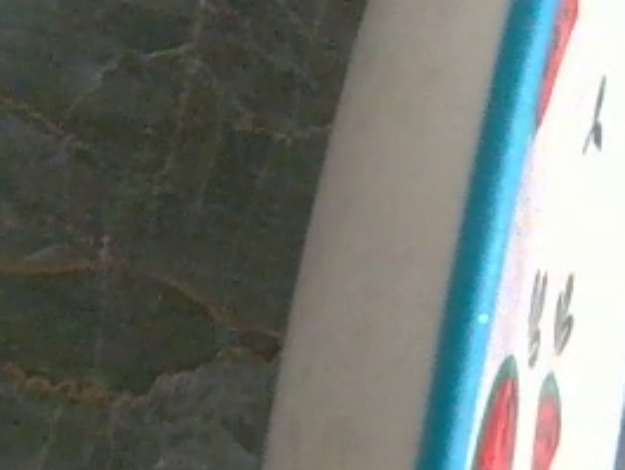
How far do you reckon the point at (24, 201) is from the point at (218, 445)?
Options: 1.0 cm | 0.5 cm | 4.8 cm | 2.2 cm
4.8 cm
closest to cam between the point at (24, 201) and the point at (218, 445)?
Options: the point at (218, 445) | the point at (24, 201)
the point at (24, 201)
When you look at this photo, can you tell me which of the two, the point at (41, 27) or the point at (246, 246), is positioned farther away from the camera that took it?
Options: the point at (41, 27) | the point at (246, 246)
the point at (246, 246)
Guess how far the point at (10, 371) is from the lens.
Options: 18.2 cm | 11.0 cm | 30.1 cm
11.0 cm
